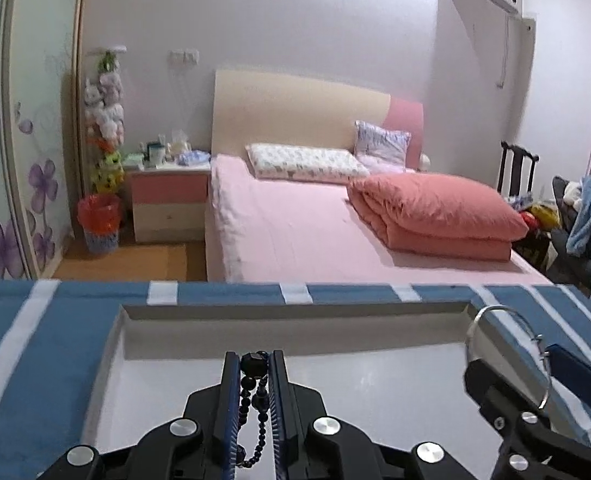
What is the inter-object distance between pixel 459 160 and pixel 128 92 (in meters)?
2.507

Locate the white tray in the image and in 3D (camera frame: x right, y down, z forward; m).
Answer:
(364, 392), at (0.053, 0.109, 0.224)

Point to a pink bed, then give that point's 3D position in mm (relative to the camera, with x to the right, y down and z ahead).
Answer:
[310, 229], at (56, -40, 1246)

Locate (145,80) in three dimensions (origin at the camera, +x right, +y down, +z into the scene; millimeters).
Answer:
(-875, -1003, 1740)

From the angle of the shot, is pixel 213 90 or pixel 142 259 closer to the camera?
pixel 142 259

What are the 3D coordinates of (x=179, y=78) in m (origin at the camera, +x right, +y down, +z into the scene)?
(-0.671, -1.008, 1.801)

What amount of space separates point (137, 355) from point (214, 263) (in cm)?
104.7

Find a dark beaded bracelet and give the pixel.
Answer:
(255, 413)

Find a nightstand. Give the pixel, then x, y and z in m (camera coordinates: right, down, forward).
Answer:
(168, 196), at (-0.696, -0.252, 1.761)

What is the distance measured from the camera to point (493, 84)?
232.8 cm

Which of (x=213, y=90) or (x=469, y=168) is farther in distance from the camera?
(x=469, y=168)

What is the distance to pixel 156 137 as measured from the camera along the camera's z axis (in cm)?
191.1

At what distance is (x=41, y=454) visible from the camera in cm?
12.5

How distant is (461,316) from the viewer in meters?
0.305

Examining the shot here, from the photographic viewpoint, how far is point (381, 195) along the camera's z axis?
1303mm

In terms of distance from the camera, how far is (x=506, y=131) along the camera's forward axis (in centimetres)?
255.6

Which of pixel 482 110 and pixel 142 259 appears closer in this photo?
pixel 142 259

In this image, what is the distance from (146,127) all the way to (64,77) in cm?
62.9

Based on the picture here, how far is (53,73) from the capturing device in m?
1.254

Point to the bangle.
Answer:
(546, 381)

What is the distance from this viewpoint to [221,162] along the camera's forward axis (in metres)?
1.885

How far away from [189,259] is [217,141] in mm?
757
